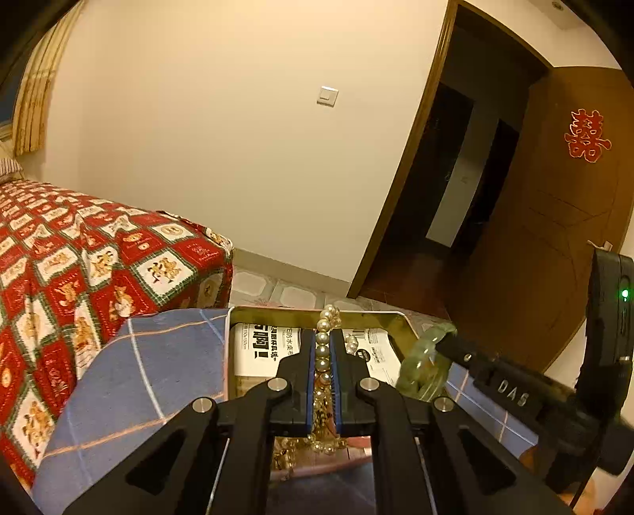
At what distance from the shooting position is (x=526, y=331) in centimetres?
86.8

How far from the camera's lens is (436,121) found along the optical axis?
217.0 cm

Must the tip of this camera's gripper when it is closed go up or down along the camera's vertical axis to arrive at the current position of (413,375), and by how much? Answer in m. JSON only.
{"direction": "down", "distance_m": 0.038}

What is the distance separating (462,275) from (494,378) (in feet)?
5.93

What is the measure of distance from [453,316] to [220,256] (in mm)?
1652

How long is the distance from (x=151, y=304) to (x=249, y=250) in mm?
1168

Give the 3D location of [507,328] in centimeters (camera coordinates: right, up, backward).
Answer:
(101.6, -29.7, -100.4)

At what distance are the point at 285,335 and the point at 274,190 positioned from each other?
1.09 metres

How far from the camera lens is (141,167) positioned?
1120 mm

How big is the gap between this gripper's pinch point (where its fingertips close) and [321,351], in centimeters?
1.3

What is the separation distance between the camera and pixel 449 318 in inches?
62.78

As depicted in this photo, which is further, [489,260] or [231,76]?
[489,260]

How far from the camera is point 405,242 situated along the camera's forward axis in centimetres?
286.2

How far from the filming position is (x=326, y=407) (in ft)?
0.37

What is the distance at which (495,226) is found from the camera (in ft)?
4.25

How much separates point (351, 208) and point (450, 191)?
209.5cm

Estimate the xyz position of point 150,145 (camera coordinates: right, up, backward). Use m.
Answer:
(-1.018, 0.768, -1.054)

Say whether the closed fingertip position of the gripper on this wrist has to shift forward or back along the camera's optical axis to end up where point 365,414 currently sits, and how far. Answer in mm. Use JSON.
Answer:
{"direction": "back", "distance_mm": 62}

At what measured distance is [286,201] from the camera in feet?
4.03

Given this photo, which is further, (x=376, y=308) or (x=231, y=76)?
(x=376, y=308)

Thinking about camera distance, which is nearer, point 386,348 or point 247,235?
point 386,348

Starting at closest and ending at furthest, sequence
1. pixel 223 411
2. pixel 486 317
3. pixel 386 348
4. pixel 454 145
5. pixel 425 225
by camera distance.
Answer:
pixel 223 411, pixel 386 348, pixel 486 317, pixel 454 145, pixel 425 225

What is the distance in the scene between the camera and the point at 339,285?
1.46m

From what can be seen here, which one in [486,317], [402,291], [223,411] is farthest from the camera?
[402,291]

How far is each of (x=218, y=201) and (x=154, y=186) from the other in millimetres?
475

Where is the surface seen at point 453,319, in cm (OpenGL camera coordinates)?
(96.6, -33.5, -155.7)

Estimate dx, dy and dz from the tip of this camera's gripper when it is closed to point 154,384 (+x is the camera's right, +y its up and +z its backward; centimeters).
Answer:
(-14.3, -6.1, -2.9)
